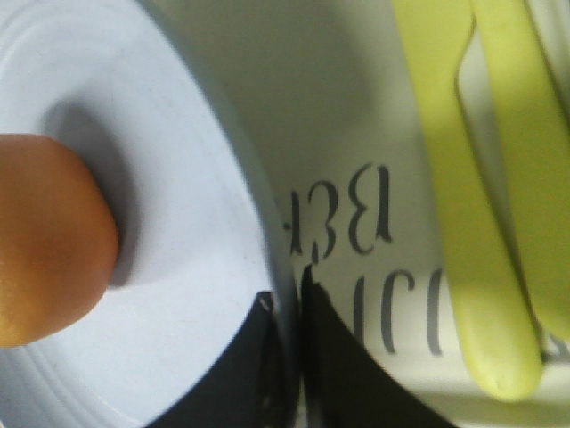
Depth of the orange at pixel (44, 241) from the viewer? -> Around 139mm
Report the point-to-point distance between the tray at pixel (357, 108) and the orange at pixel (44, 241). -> Around 112mm
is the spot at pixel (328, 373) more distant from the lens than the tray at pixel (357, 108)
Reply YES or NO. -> NO
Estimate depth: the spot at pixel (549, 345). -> Around 126mm
